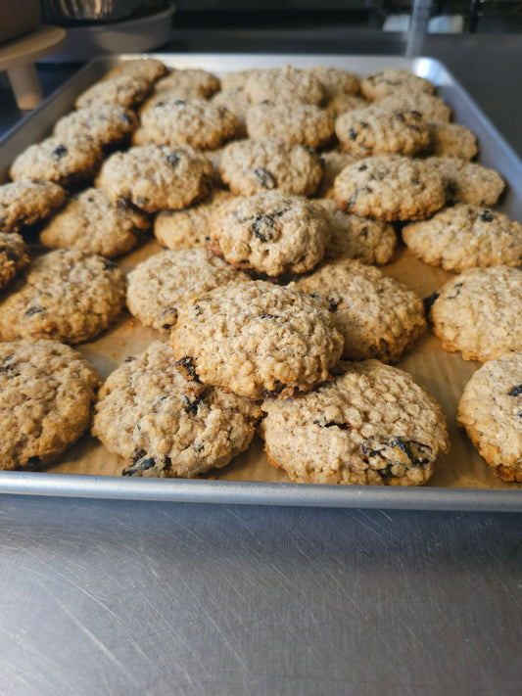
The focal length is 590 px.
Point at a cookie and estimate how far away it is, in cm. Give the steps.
Position in the image: (356, 429)
Edge pixels: (262, 435), (445, 425)
Size in the image = √((445 - 262)² + (435 - 425)²) = 183 px
Physical size ≈ 8.3 cm
Depth = focal length × physical size / size in the image = 590 × 8.3 / 183 = 26.8 cm
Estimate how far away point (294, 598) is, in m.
0.24
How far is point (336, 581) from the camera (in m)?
0.24
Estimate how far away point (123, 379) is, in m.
0.30
